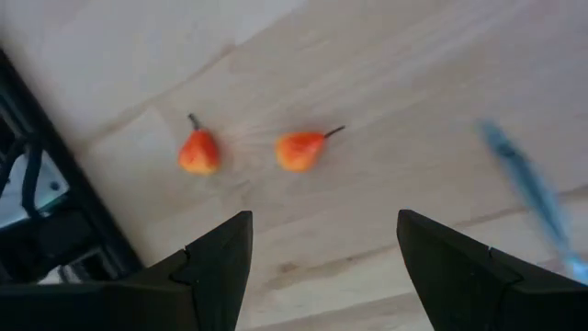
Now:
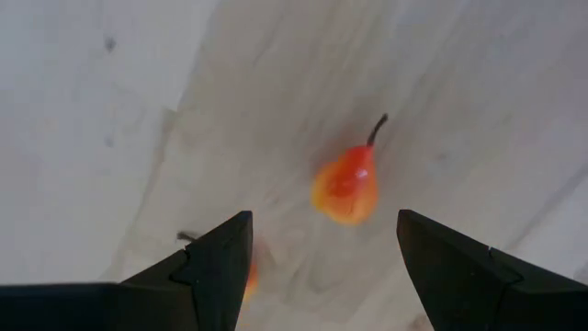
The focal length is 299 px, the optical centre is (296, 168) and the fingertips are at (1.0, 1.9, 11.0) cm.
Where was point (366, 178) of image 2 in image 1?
[313, 152]
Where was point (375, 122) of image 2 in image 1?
[336, 127]
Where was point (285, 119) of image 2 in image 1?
[291, 92]
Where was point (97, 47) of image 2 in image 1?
out of view
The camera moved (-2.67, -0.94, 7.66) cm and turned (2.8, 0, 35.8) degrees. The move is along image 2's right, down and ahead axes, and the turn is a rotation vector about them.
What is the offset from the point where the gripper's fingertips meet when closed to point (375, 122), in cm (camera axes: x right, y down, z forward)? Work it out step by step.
Match in image 1: (336, 127)
Lens distortion: small
Corrected for the turn = (336, 127) rotated by (-2.8, 0, -35.8) degrees = (309, 125)
Parallax in x = 309 - 375 = -66 px
Pixels from centre = 309 - 296 = 13 px
Depth = (focal length · move right - pixels from centre · move ahead) / parallax = (299 · (-2.67) - 13 · 7.66) / (-66) = (-798.33 - 99.58) / (-66) = -897.91 / (-66) = 13.6 cm
Right of the camera = (x - centre x) · depth / focal length = (375 - 296) · 13.6 / 299 = 3.6 cm
Down from the camera = (y - centre y) · depth / focal length = (122 - 168) · 13.6 / 299 = -2.1 cm
From the fingertips = (right, down, depth) - fingertips = (3.6, -2.1, 13.6) - (1.0, 1.9, 11.0) = (2.6, -4.0, 2.6) cm
Would the fingertips close on that exact spot? no
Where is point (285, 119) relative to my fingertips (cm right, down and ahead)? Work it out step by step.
Match in image 1: (291, 92)
Lens distortion: small
Corrected for the turn = (291, 92) rotated by (-2.8, 0, -35.8) degrees = (252, 123)
Parallax in x = 252 - 285 = -33 px
Pixels from centre = 252 - 296 = -44 px
Depth = (focal length · move right - pixels from centre · move ahead) / parallax = (299 · (-2.67) - (-44) · 7.66) / (-33) = (-798.33 - (-337.04)) / (-33) = -461.29 / (-33) = 14.0 cm
Right of the camera = (x - centre x) · depth / focal length = (285 - 296) · 14.0 / 299 = -0.5 cm
Down from the camera = (y - centre y) · depth / focal length = (119 - 168) · 14.0 / 299 = -2.3 cm
From the fingertips = (right, down, depth) - fingertips = (-0.5, -2.3, 14.0) - (1.0, 1.9, 11.0) = (-1.5, -4.2, 3.0) cm
Would the fingertips close on that exact spot? no
